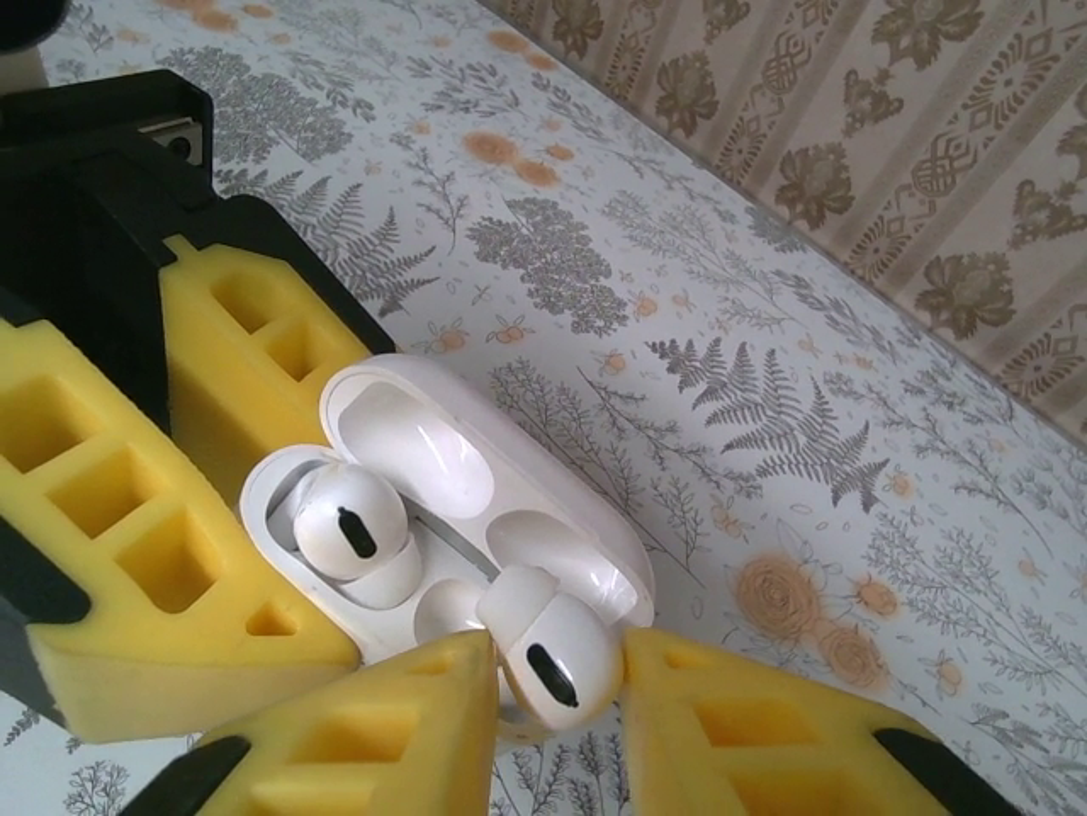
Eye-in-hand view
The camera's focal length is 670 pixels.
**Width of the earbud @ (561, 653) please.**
The breadth of the earbud @ (561, 653) is about 0.6 inches.

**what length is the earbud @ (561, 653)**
The true length of the earbud @ (561, 653), not its pixel size, is 0.9 inches.

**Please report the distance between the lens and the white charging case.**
The photo places the white charging case at a depth of 3.7 inches.

